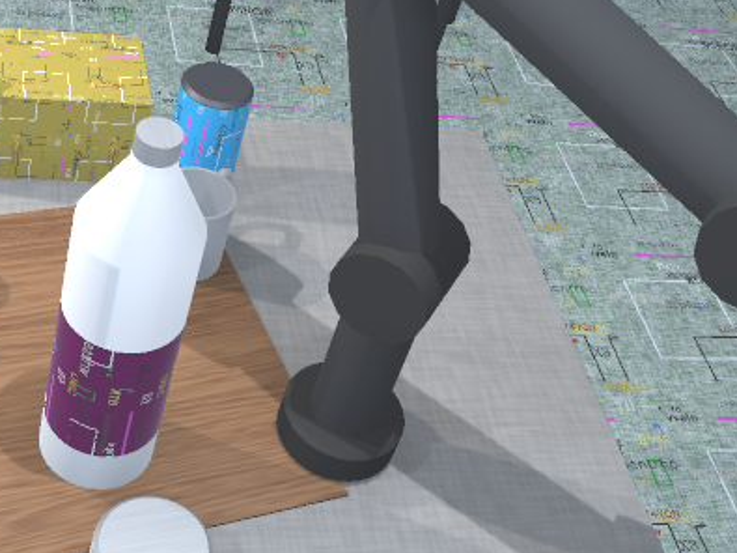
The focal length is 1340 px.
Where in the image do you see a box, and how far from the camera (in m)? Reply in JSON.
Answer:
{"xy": [41, 103], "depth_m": 1.143}

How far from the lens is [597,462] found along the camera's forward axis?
3.771 ft

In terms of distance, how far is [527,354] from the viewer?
3.993 feet

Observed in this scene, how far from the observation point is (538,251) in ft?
7.54

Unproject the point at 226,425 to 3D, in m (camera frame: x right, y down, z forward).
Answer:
(-0.113, 0.118, 1.067)

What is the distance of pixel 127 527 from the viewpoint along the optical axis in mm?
935

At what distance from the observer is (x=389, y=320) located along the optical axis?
937 millimetres

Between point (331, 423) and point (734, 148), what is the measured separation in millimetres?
407

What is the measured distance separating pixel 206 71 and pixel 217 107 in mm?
46

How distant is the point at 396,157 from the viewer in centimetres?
87.4

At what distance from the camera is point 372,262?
91.4cm

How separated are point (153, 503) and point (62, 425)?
8.6 cm

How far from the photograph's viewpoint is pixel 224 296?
116.4 cm

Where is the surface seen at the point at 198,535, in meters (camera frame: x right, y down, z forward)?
(-0.120, 0.181, 0.947)
